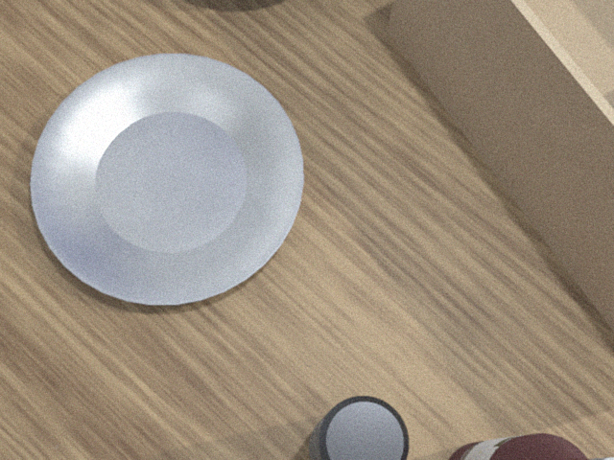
Compute the depth of the plate at pixel [167, 179] in camera coordinates. I need it in millimetres. Tell me briefly. About 617 mm.
Compute the depth of pixel [190, 348] in camera coordinates. I need it in millimetres. Tell me briefly. About 580 mm.
Compute the depth of pixel [35, 171] in camera coordinates. I need it in millimetres. Tell me briefly. About 597 mm.
Compute the depth of pixel [177, 102] in camera coordinates. I need it in millimetres. Tell me briefly. About 636 mm.
Compute the depth of pixel [59, 196] in camera coordinates. I need it in millimetres. Tell me briefly. About 598 mm.
Compute the depth of pixel [45, 39] in camera coordinates. I need it in millimetres. Tell me briefly. About 656 mm.
Could you check which is nearer to the camera, pixel [488, 322] or pixel [527, 9]? Answer in a sentence. Pixel [527, 9] is in front.
